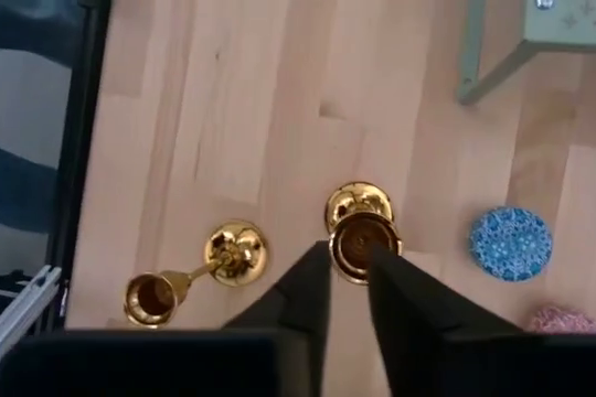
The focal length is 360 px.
To center the gripper on the blue patterned disc @ x=510, y=235, go left or right? -> right
How far apart are the fingertips and the round pink patterned disc @ x=556, y=320, in cm? Just the number. -> 29.7
